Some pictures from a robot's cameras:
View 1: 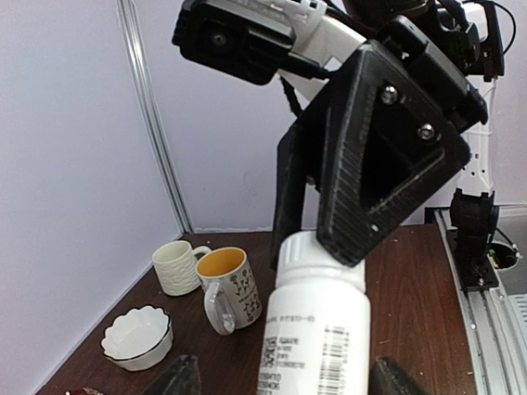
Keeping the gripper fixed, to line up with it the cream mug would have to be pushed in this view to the right.
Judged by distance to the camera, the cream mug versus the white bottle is farther.
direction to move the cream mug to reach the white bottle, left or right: right
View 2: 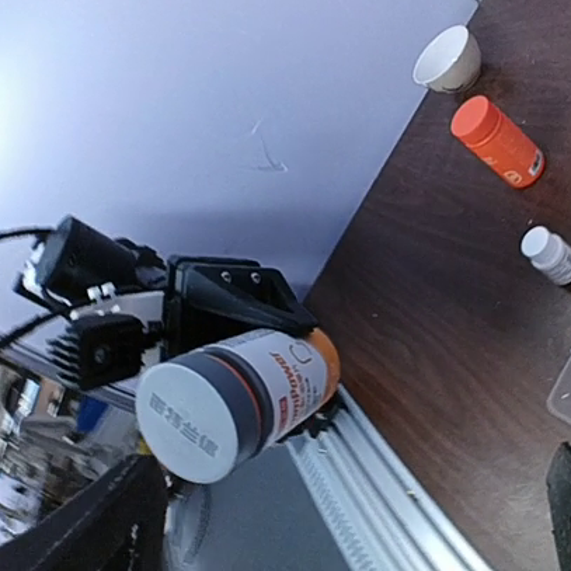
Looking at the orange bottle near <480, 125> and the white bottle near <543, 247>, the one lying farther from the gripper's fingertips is the orange bottle.
